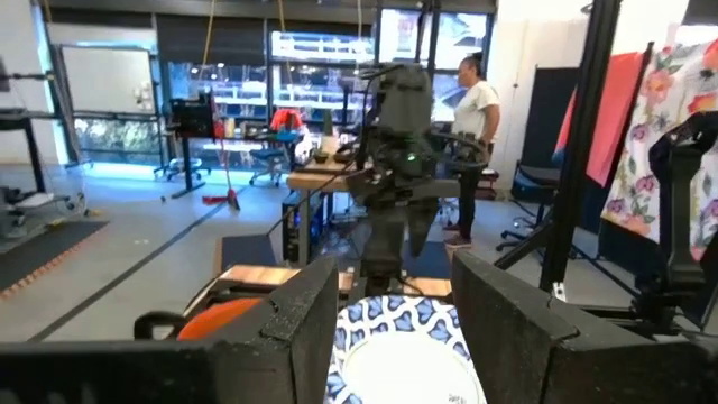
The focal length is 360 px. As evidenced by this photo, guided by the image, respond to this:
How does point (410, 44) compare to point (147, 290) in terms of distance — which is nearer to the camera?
point (147, 290)

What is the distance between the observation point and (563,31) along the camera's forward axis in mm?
4965

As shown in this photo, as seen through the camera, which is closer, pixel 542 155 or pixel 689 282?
pixel 689 282

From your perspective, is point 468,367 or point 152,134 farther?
point 152,134

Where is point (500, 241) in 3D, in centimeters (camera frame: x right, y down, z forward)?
(144.0, 37.8, 376.9)

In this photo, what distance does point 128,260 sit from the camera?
2914 millimetres

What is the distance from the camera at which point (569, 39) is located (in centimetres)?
499.2

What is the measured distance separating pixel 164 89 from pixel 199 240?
282.8 centimetres

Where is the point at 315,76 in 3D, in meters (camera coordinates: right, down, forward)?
(-0.653, -1.795, 5.060)

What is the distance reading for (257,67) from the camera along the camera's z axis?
16.382 ft

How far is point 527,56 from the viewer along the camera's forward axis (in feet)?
16.534

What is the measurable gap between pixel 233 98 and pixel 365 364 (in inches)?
208.20

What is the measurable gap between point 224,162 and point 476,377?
17.075 feet

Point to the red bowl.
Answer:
[219,318]

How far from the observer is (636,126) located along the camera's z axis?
3281mm

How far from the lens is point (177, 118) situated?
15.292 ft

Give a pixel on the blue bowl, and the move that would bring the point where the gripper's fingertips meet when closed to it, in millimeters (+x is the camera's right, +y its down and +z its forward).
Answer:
(398, 348), offset (31, 144, 302)

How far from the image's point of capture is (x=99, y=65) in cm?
480.4

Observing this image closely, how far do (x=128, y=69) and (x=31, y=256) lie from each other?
3.005 metres
